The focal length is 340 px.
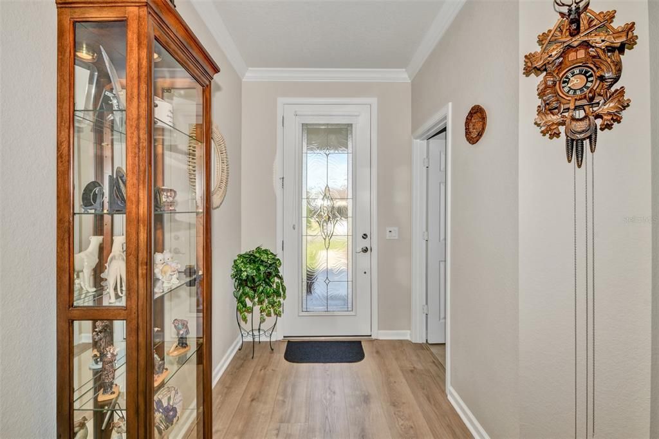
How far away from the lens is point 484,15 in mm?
1880

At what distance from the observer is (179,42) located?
1327 mm

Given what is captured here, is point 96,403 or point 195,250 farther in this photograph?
point 195,250

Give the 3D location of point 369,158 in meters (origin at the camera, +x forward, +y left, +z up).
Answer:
(3.45, -0.40, 0.63)

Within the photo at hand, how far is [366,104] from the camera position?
11.3ft

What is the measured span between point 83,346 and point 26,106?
2.64ft

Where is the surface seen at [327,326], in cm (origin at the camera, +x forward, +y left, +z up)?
(347, 2, -110)

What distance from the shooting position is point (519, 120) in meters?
1.55

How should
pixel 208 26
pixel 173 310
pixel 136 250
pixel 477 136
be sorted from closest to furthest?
pixel 136 250 → pixel 173 310 → pixel 477 136 → pixel 208 26

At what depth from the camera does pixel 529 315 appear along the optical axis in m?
1.55

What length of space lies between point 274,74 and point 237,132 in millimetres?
714

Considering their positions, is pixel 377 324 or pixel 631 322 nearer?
pixel 631 322

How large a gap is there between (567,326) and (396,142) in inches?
91.9

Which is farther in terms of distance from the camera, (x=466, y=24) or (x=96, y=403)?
(x=466, y=24)

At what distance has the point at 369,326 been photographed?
3.48 m

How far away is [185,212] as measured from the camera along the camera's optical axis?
1.51 m

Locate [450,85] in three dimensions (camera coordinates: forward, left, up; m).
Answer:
(2.38, -0.85, 0.94)

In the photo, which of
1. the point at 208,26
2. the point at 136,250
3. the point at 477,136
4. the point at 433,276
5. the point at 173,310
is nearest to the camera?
the point at 136,250

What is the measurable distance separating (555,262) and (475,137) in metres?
0.83

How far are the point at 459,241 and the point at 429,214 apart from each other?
44.0 inches

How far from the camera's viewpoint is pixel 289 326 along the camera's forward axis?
3.46m

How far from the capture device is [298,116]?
135 inches

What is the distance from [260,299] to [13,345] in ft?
6.12
